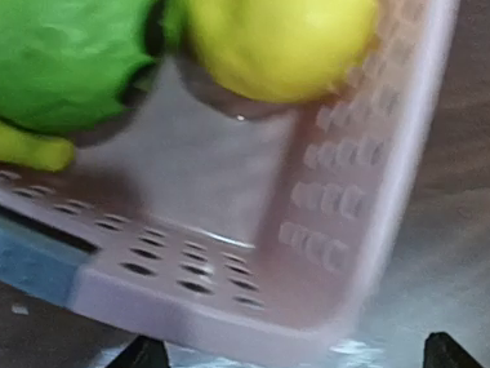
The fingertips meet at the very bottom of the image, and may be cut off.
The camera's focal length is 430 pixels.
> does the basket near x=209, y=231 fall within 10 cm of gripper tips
yes
